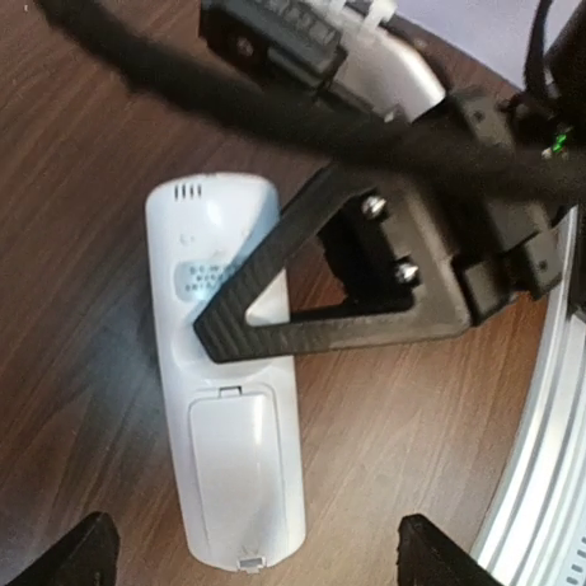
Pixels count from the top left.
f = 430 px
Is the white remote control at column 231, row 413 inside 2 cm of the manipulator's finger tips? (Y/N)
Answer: N
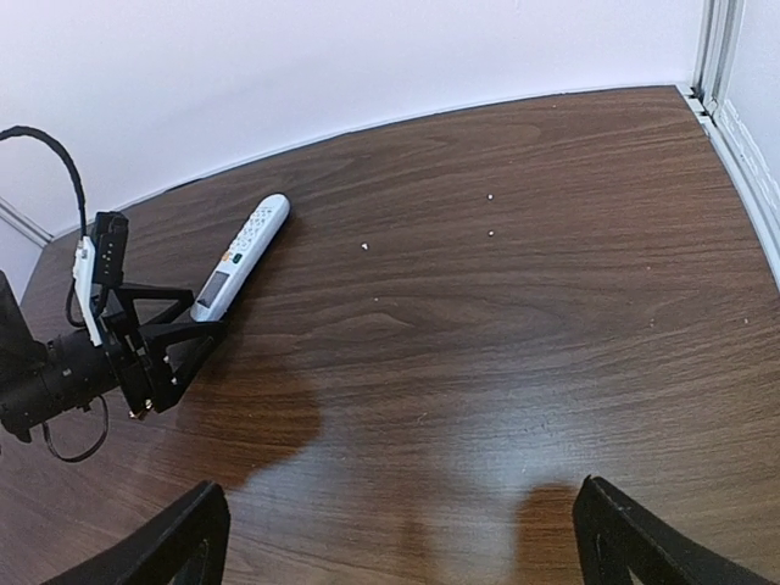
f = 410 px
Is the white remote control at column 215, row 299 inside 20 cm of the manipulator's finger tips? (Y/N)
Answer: N
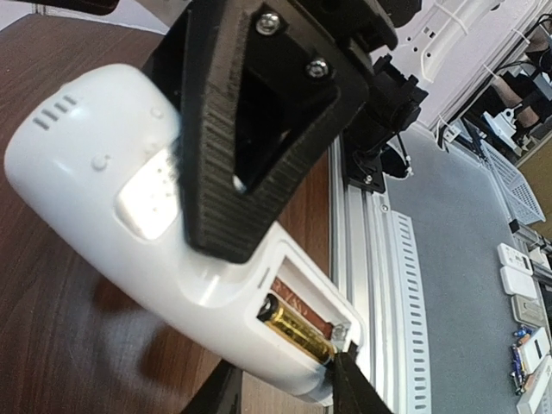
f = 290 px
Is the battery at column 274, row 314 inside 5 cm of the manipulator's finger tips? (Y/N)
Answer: Y
